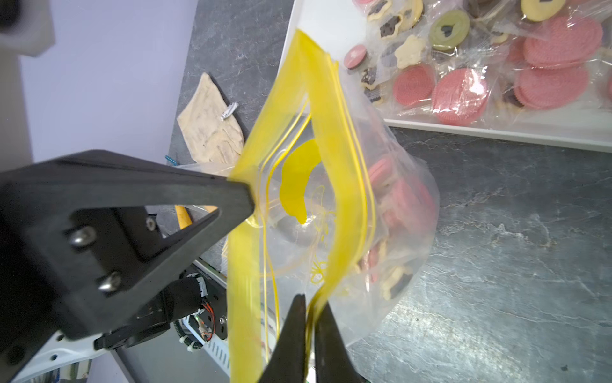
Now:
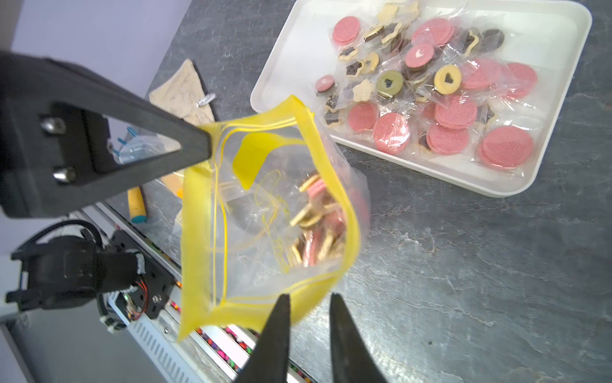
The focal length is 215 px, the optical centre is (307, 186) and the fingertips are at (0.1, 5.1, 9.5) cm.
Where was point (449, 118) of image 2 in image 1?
[553, 54]
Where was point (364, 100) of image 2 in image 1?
[414, 62]
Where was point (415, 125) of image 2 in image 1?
[496, 78]
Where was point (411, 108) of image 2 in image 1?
[487, 55]
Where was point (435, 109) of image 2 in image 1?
[524, 48]
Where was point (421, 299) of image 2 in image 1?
[539, 310]
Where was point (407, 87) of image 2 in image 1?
[478, 28]
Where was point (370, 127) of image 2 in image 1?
[426, 96]
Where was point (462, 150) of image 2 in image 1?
[579, 96]
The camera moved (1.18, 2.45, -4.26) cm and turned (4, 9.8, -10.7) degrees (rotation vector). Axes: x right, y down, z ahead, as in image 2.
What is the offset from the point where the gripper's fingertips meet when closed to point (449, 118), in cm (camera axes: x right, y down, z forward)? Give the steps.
In image 1: (553, 54)
Lens distortion: small
Without the rotation = (553, 54) rotated by (-4, -9.8, 10.7) degrees = (490, 128)
Shift in x = 490 − 449 = 41 px
Pixels from centre = 490 − 307 = 183 px
Depth = (focal length × move right − pixels from centre × move ahead) ÷ shift = (215 × 1.18 − 183 × (-4.26)) ÷ 41 = (253.7 − (-779.58)) ÷ 41 = 1033.28 ÷ 41 = 25.2 cm
Right of the camera ≈ 16.7 cm
Down from the camera ≈ -7.4 cm
From the fingertips = (right, down, depth) − fingertips = (16.7, -7.4, 25.2) − (0.1, 5.1, 9.5) = (16.6, -12.5, 15.7) cm
Between the fingers? no
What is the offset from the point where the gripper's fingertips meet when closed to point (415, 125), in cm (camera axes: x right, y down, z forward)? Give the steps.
In image 1: (496, 78)
Lens distortion: small
Without the rotation = (496, 78) rotated by (-4, -9.8, 10.7) degrees = (448, 136)
Shift in x = 448 − 415 = 33 px
Pixels from centre = 448 − 307 = 141 px
Depth = (focal length × move right − pixels from centre × move ahead) ÷ shift = (215 × 1.18 − 141 × (-4.26)) ÷ 33 = (253.7 − (-600.66)) ÷ 33 = 854.36 ÷ 33 = 25.9 cm
Right of the camera ≈ 13.0 cm
Down from the camera ≈ -6.8 cm
From the fingertips = (right, down, depth) − fingertips = (13.0, -6.8, 25.9) − (0.1, 5.1, 9.5) = (12.9, -11.9, 16.4) cm
Between the fingers? no
